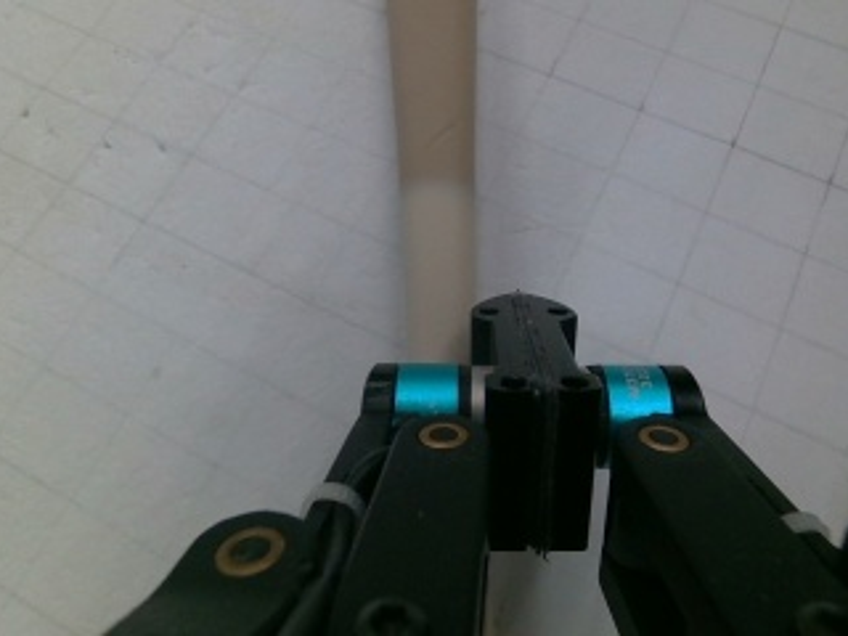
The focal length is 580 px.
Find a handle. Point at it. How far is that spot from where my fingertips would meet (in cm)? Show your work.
Where the fingertips would meet: at (510, 355), depth ≈ 11.4 cm
Handle: at (433, 160), depth ≈ 13.6 cm
Ahead = object depth - fingertip depth = 13.6 - 11.4 = 2.2 cm
Right of the fingertips ≈ -1.6 cm
Down from the fingertips ≈ -4.5 cm
Distance = sqrt(ahead^2 + right^2 + down^2) = sqrt(2.2^2 + (-1.6)^2 + (-4.5)^2) = 5.3 cm
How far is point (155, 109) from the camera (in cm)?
14.7
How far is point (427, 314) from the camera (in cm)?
11.9
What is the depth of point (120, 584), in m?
0.115
